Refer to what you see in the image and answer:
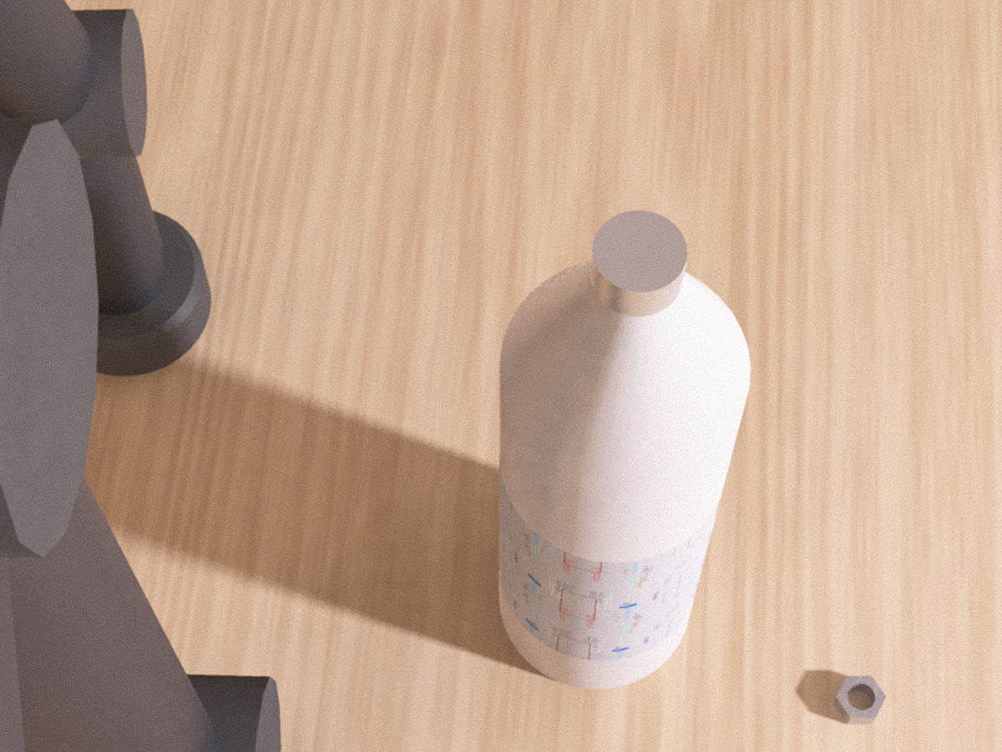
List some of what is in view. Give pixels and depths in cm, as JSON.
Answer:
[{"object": "bottle", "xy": [614, 454], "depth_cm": 65.1}]

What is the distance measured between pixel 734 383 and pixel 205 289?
0.35m

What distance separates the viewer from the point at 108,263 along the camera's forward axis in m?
0.87

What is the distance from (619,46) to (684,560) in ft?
1.21

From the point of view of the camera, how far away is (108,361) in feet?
3.01

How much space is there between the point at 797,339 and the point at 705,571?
13.1 cm

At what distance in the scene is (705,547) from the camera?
780 millimetres

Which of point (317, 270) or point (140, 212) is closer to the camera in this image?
point (140, 212)

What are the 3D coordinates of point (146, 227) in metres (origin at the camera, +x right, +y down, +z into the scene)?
(-0.160, -0.067, 0.871)

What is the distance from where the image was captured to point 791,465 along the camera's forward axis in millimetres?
914

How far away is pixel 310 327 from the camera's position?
3.108 ft

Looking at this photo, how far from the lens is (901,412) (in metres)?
0.93

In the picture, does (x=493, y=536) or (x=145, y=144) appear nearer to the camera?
(x=493, y=536)

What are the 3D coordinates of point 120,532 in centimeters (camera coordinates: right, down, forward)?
(-17.7, 7.3, 89.8)

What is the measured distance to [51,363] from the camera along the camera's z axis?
354mm

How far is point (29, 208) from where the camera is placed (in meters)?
0.34

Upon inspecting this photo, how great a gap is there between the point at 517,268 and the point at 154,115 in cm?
21.0

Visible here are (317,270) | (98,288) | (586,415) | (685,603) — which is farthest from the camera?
(317,270)
